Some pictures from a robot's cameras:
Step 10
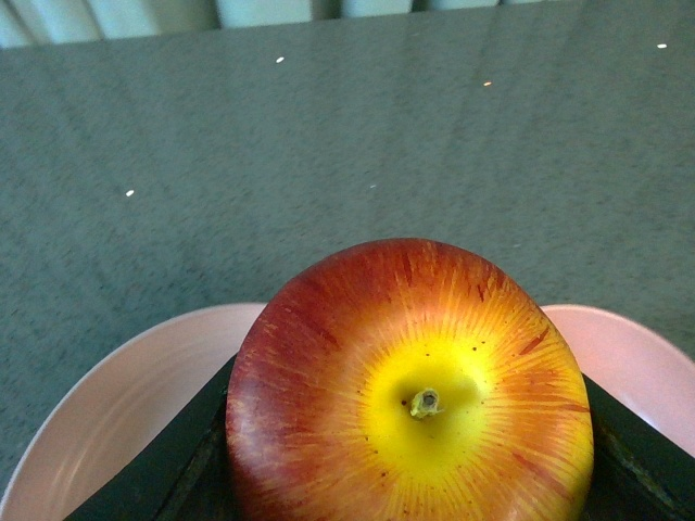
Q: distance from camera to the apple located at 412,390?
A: Approx. 0.072 meters.
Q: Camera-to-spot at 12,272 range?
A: Approx. 0.273 meters.
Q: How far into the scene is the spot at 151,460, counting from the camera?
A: Approx. 0.065 meters.
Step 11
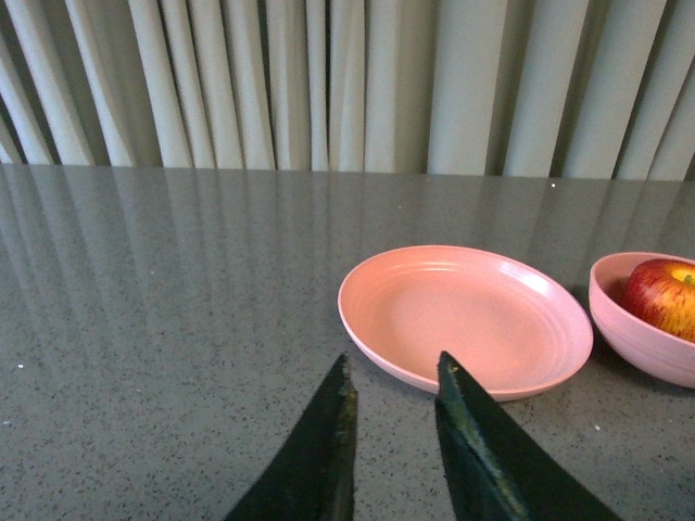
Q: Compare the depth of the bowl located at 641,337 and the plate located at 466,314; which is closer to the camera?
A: The bowl.
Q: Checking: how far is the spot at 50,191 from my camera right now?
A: Approx. 0.636 meters.
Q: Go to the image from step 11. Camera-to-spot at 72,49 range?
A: Approx. 0.662 meters.
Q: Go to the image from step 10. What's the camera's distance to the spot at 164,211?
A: Approx. 0.308 meters.
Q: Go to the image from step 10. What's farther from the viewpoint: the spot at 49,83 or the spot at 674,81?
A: The spot at 674,81.
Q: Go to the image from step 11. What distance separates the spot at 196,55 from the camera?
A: Approx. 0.650 meters.
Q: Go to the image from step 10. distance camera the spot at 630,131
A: Approx. 0.392 meters.
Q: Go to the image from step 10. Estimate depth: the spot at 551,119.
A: Approx. 0.393 meters.
